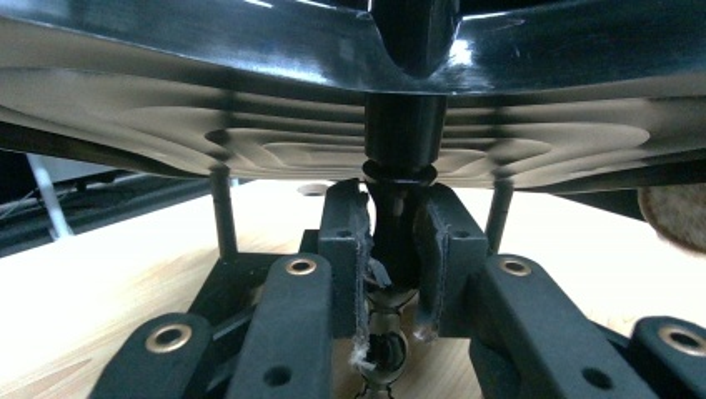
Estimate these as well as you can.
1. Can you measure the black post @ column 398, row 241 to the point at column 77, row 371? Round it.
The Euclidean distance from the black post @ column 398, row 241 to the point at column 77, row 371 measures 11 inches.
2. distance camera the point at column 145, row 261
Round it.
The camera sees the point at column 145, row 261 at a depth of 14 inches.
3. How much distance separates the camera from the black post @ column 398, row 241? Round it.
The estimated depth of the black post @ column 398, row 241 from the camera is 4 inches.
4. Give me the depth of the point at column 591, row 228. Round it.
The point at column 591, row 228 is at a depth of 18 inches.
5. In this image, which is closer: the point at column 72, row 344 or the point at column 378, row 160?
In the comparison between the point at column 72, row 344 and the point at column 378, row 160, the closer to the camera is the point at column 378, row 160.
6. Are the camera and the point at column 32, row 163 separated by more than 100 inches?
no
7. the depth at the point at column 438, row 54? Round it.
The point at column 438, row 54 sits 3 inches from the camera.
